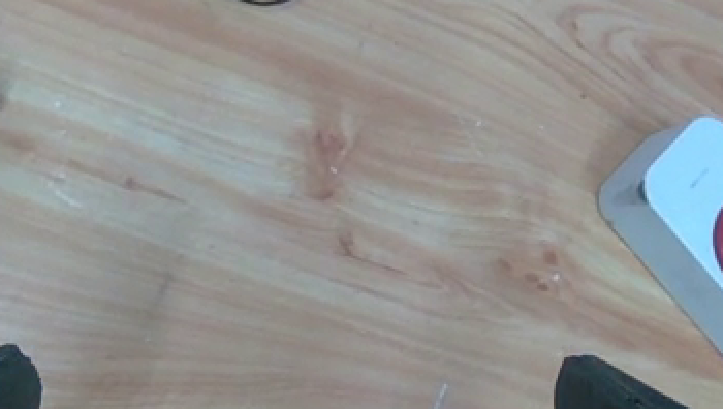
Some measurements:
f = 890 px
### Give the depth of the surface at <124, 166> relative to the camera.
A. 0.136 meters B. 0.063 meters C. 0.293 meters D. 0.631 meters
C

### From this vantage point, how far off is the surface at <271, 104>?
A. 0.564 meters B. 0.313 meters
B

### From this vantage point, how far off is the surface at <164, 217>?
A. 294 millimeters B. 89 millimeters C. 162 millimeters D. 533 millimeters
A

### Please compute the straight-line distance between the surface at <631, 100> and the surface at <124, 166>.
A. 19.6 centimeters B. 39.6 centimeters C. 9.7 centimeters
A

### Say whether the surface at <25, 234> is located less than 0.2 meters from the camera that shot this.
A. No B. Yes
A

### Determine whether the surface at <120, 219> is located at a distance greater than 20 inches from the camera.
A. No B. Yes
A

